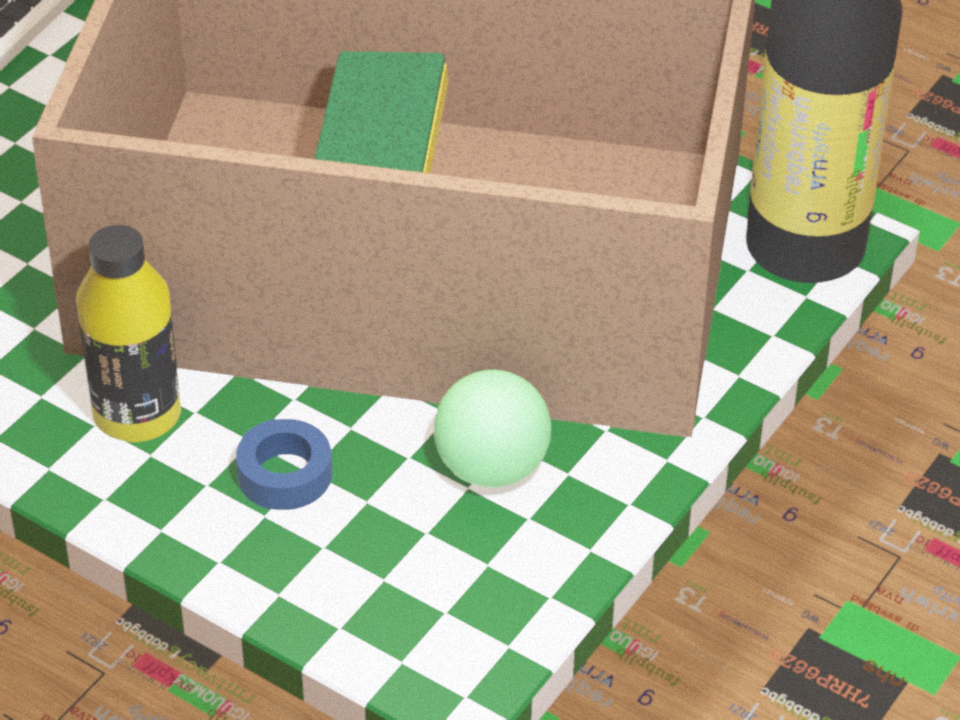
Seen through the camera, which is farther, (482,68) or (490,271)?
(482,68)

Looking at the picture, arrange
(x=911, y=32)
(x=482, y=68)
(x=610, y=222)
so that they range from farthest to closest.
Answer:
(x=911, y=32) > (x=482, y=68) > (x=610, y=222)

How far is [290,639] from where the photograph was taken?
1.406m

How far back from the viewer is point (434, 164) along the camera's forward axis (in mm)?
1678

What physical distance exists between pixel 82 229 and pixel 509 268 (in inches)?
9.76

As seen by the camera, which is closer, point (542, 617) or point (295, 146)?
point (542, 617)

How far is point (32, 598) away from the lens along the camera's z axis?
7.703 ft

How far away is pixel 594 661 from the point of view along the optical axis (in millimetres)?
2302

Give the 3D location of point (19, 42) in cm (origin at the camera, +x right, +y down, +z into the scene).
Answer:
(-31.2, -21.5, 175.4)

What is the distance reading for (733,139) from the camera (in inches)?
60.83

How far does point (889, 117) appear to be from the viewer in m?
2.835

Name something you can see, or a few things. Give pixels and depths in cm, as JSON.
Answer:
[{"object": "sponge", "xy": [384, 110], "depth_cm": 158.0}, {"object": "ball", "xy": [492, 428], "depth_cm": 143.8}]

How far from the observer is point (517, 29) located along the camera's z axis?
5.387 feet

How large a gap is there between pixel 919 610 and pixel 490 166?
85.1 cm

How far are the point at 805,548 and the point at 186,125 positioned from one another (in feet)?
2.994

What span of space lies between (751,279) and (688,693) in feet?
2.468

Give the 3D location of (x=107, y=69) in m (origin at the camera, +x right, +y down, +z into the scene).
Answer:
(-0.220, -0.172, 1.532)

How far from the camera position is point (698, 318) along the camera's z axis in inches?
56.89
